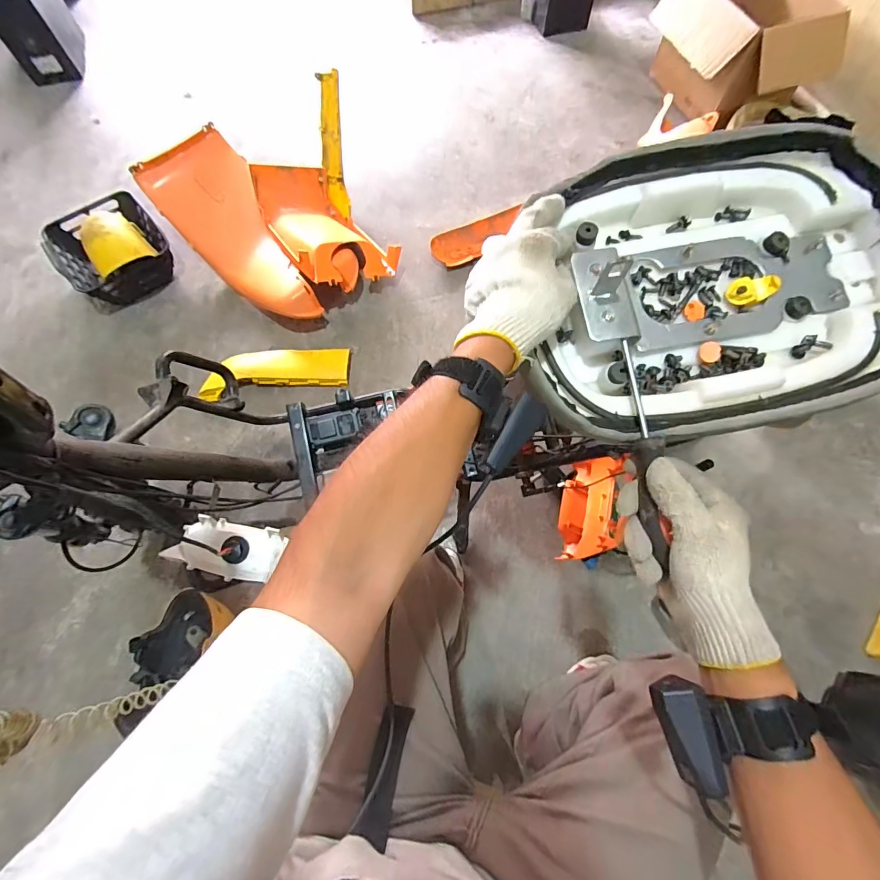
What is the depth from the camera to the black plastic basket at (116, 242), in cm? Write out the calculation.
Edges: (56, 270), (154, 220)
Actual size parallel to the image plane: about 32.1 cm
Size in the image = sqrt((154 - 56)^2 + (270 - 220)^2) = 110 px
Focal length: about 420 px
Distance from the camera = focal length * actual size / size in the image = 420 * 32.1 / 110 = 122.6 cm
